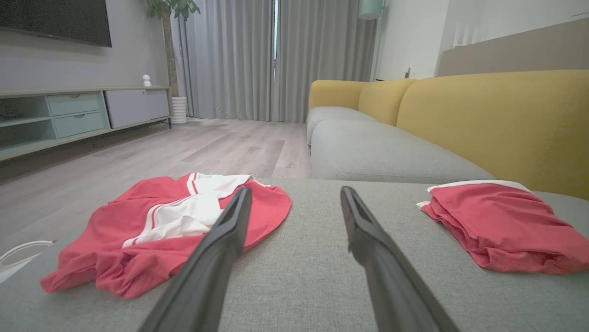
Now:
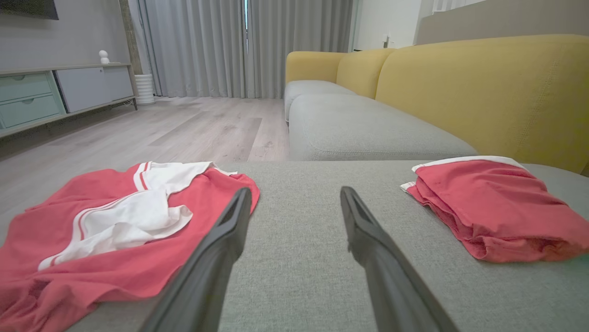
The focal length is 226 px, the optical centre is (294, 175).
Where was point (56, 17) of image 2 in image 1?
[110, 45]
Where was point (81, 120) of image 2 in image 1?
[121, 135]
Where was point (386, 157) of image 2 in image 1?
[405, 181]
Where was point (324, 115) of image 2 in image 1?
[346, 139]
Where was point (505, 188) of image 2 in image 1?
[512, 209]
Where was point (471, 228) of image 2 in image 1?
[477, 241]
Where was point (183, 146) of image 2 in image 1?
[212, 164]
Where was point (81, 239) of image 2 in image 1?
[152, 227]
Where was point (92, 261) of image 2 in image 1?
[165, 243]
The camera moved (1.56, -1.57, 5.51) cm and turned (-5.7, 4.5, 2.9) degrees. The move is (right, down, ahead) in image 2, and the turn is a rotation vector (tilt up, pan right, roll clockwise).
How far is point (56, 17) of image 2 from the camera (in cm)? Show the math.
Same point in image 1: (110, 45)
Lens distortion: too large to triangulate
Depth ≈ 174.5 cm
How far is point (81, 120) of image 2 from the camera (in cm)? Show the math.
Same point in image 1: (121, 135)
Lens distortion: too large to triangulate
Depth ≈ 210.1 cm
